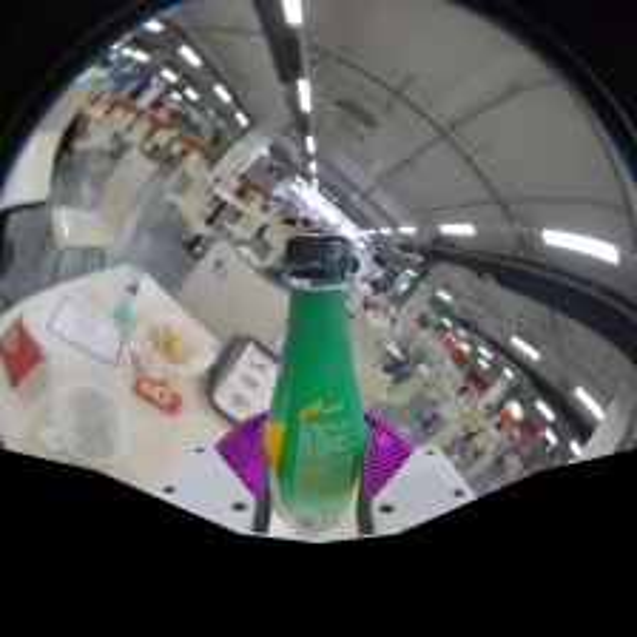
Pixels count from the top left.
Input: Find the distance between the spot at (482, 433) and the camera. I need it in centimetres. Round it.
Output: 406 centimetres
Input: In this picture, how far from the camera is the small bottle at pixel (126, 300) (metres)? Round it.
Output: 0.32 metres
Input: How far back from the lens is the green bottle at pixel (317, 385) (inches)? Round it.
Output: 4 inches
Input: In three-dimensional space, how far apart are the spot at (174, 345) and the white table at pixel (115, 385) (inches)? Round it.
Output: 6 inches
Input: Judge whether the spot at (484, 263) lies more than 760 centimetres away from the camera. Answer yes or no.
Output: No
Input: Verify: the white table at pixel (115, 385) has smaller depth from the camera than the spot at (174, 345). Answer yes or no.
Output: Yes
